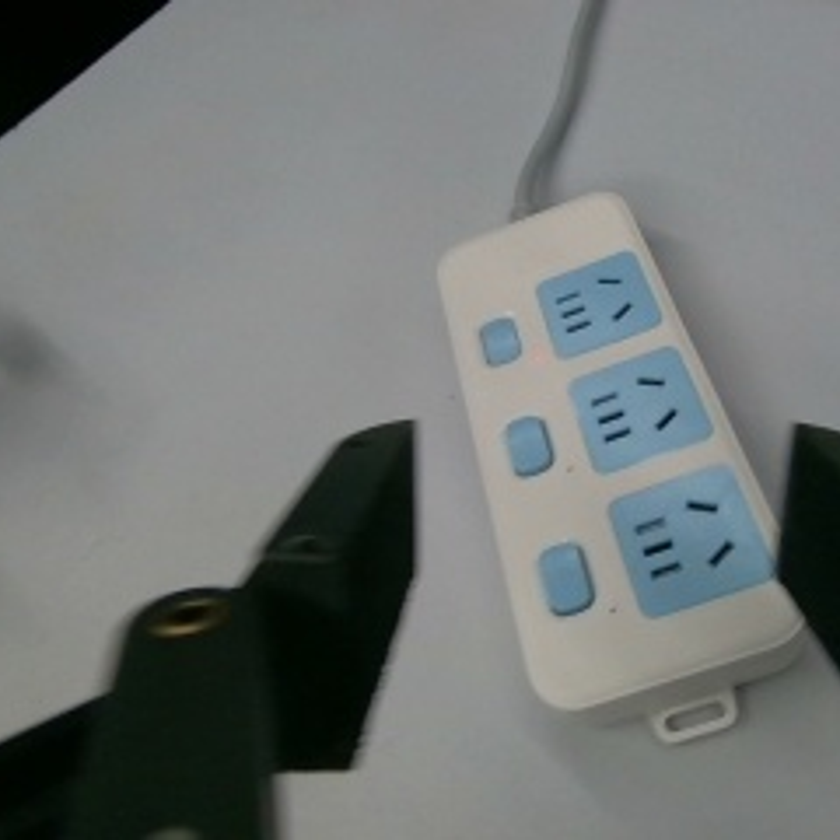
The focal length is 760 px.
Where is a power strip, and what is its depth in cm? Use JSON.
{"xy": [635, 530], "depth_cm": 19.8}
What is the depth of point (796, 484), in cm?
10.0
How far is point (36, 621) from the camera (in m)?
0.28
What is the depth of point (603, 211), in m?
0.26
